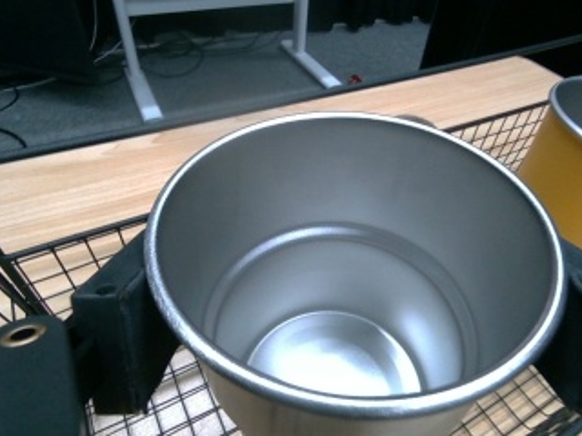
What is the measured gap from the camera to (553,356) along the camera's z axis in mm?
72

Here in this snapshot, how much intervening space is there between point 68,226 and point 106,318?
23.0 cm

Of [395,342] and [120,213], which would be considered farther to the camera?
[120,213]

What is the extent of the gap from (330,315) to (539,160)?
13.8 cm

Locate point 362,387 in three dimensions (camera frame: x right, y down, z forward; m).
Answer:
(0.022, 0.053, 0.122)

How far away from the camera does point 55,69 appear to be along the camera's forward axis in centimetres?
137.7

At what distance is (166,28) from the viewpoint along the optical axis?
1.854m

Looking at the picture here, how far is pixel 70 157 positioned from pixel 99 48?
1695 mm

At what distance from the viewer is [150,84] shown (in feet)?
5.268

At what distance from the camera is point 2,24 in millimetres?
1292

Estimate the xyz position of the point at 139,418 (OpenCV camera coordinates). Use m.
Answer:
(-0.071, 0.094, 0.185)

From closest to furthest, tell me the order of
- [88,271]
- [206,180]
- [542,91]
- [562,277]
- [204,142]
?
[562,277] → [206,180] → [88,271] → [204,142] → [542,91]

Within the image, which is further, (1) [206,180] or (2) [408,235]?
(2) [408,235]

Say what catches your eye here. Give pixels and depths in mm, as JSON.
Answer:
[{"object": "silver cup", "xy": [353, 273], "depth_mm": 132}]

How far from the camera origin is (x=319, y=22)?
2093 millimetres

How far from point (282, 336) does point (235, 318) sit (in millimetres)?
31

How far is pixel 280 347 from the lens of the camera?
13.7 centimetres

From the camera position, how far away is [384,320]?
13.8 cm
